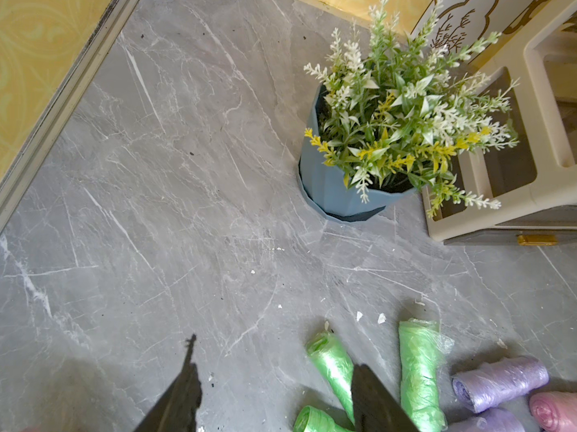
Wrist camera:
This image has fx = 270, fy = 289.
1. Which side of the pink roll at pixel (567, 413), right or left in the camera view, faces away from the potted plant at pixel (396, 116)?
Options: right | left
right
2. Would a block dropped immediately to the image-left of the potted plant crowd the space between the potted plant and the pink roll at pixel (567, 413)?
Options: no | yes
no
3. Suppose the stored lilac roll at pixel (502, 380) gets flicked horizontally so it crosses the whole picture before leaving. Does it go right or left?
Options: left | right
left
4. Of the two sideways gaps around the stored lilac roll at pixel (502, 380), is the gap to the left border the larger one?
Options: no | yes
yes
